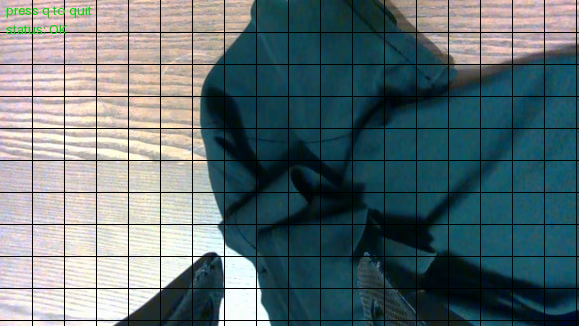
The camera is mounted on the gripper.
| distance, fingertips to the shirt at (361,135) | 151 millimeters |
